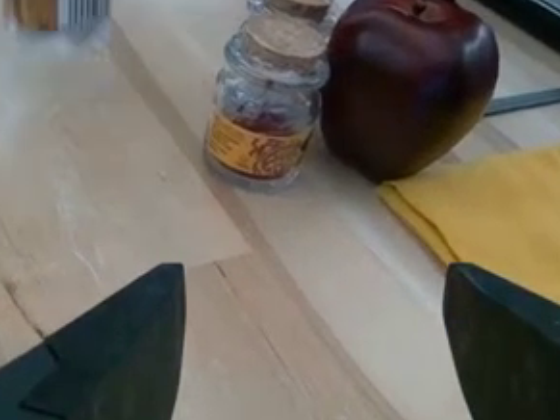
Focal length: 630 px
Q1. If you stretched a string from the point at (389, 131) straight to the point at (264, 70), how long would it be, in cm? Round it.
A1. 6 cm

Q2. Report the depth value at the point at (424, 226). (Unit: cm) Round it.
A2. 25 cm

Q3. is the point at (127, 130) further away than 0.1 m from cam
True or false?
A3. True

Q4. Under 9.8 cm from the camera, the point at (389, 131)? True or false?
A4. False

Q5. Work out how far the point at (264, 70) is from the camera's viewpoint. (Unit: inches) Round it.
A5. 8 in

